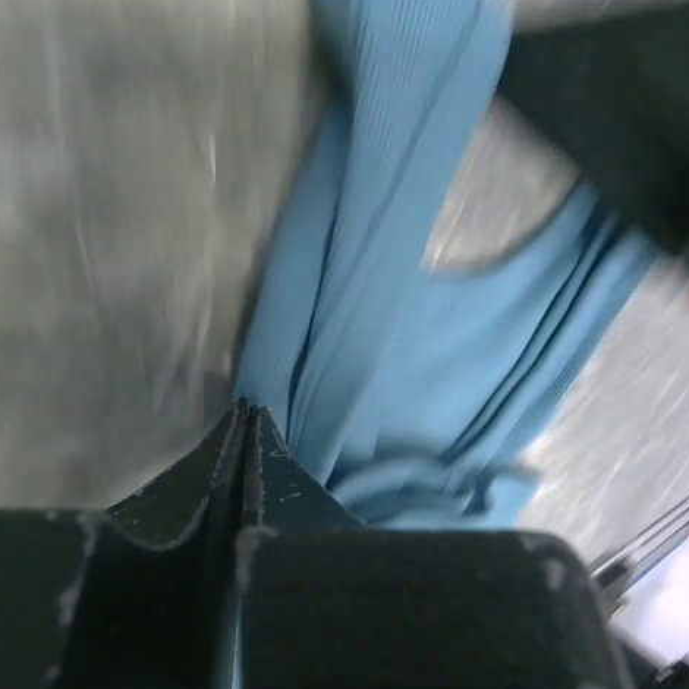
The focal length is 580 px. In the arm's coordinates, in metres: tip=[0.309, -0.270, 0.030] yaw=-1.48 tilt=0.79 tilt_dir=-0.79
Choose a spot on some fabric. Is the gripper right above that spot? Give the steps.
Fabric: pixel (406, 381)
Where the gripper would land: (216, 394)
Offset right in the image ≈ 0.077 m
Offset up in the image ≈ -0.017 m, after correcting for the viewing angle (in raw pixels, the point is above the landing spot)
Image right, in the arm's axes = (cos(yaw), sin(yaw)) = (cos(-1.48), sin(-1.48)) = (0.091, -0.996)
Image up, in the arm's axes = (-sin(yaw), cos(yaw)) = (0.996, 0.091)
Move = offset right × image right + offset up × image up = 0.077 × (0.091, -0.996) + (-0.017) × (0.996, 0.091) = (-0.010, -0.078) m
New position = tip + move = (0.309, -0.270) + (-0.010, -0.078) = (0.299, -0.348) m
Distance to move = √((-0.010)² + (-0.078)²) = 0.079 m
Lined up (within 0.02 m)? 0.079 ≥ 0.02, so no
